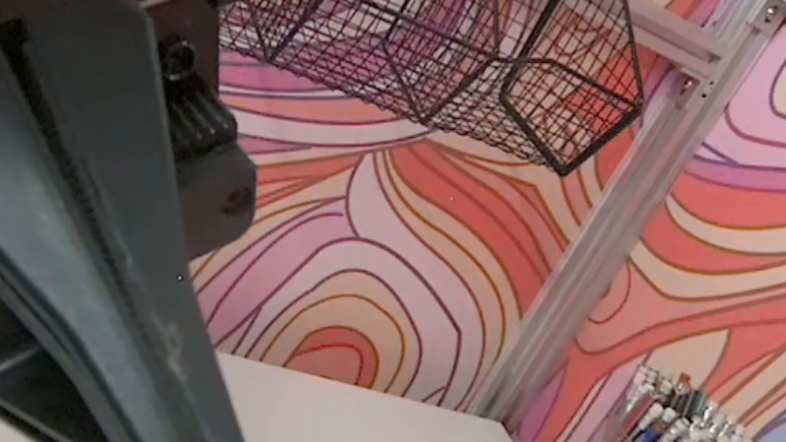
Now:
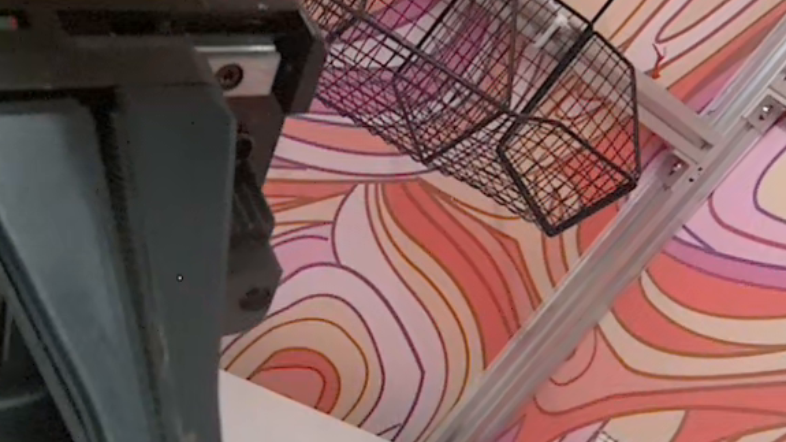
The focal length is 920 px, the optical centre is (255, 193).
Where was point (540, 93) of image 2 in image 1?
[535, 34]
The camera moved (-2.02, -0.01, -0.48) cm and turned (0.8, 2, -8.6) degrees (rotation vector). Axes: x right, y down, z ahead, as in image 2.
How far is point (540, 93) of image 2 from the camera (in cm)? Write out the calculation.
Match in image 1: (535, 34)
Lens distortion: small, but non-square pixels can throw off triangulation
Depth by eye ≈ 75.1 cm
